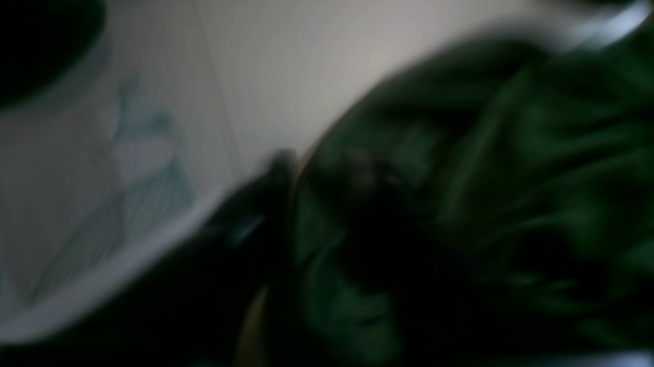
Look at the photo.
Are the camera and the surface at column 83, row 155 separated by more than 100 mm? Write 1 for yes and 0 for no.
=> 1
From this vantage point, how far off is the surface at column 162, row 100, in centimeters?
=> It's roughly 17.5 cm from the lens.
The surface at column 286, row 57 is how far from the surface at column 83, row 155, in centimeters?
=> It's about 12.5 cm.
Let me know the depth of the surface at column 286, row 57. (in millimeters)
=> I'd estimate 179 mm.
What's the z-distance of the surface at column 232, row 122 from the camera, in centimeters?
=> Close to 16.8 cm.
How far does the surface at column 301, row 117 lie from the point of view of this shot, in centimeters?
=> It's roughly 16.6 cm from the lens.
